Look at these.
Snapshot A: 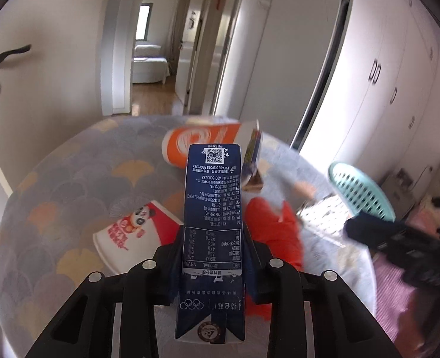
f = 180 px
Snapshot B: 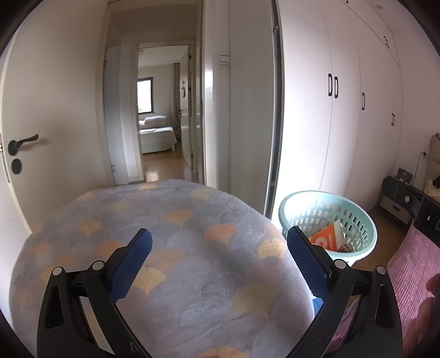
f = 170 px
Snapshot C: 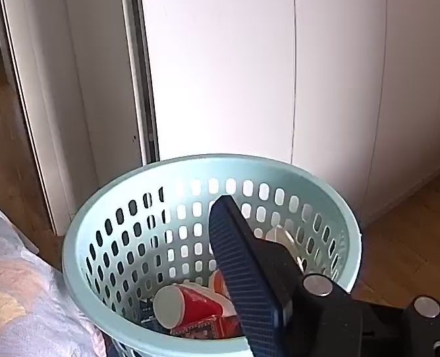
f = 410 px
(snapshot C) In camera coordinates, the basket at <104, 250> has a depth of 15 inches.
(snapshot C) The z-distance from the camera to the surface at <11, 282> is 10 inches.
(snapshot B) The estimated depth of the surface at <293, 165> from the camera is 28 inches.
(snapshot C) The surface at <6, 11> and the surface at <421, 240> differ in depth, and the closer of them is the surface at <6, 11>.
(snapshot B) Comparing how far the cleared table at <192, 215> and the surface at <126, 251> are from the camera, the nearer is the surface at <126, 251>.
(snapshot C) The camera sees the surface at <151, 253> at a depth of 19 inches.
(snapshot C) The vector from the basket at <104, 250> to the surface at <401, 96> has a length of 42 inches.
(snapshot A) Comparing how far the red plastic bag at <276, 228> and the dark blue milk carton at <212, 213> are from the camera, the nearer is the dark blue milk carton.
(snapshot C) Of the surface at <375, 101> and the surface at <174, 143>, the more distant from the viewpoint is the surface at <375, 101>.
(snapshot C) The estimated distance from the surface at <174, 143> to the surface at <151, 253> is 12 inches.
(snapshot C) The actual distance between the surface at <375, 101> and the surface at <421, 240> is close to 22 inches.
